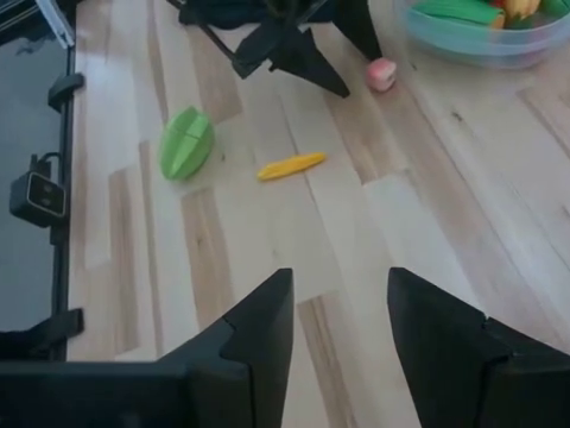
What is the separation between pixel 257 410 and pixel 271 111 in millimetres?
384

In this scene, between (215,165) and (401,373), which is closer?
(401,373)

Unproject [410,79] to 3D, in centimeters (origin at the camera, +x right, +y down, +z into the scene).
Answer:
(12.4, -13.3, 37.5)

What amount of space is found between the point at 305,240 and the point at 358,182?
7.0cm

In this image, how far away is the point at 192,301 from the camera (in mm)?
353

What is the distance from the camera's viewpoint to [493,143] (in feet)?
1.04

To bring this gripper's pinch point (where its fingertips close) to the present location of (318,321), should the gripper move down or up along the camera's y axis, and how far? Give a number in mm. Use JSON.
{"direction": "down", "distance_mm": 66}

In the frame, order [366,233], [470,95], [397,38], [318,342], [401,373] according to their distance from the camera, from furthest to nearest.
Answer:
1. [397,38]
2. [470,95]
3. [366,233]
4. [318,342]
5. [401,373]

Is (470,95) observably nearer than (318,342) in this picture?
No

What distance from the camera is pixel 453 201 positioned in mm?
308

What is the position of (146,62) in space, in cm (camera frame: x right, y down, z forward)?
(-18.8, -20.6, 53.7)

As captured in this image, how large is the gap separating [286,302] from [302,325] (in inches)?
9.21

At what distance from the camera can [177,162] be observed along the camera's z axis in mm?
397

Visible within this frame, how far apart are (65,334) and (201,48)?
0.37 m

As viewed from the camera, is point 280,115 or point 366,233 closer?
point 366,233

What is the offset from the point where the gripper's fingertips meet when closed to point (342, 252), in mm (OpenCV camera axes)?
(32, 13, 215)

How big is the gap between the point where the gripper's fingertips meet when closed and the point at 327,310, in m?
0.21

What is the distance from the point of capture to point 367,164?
350 millimetres

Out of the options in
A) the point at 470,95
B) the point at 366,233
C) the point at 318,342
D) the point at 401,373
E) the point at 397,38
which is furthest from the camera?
the point at 397,38

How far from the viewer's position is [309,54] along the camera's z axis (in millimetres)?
349

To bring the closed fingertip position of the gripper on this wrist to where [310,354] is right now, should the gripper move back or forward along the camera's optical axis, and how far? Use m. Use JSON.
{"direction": "forward", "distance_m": 0.188}

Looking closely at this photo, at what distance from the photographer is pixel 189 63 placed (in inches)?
19.83

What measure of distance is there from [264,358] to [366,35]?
382 mm

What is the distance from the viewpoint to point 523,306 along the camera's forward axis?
25.9 centimetres

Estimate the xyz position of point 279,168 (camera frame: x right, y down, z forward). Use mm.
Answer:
(-5, -44, 375)

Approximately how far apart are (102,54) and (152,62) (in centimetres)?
11.0

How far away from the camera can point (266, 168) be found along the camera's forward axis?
380 millimetres
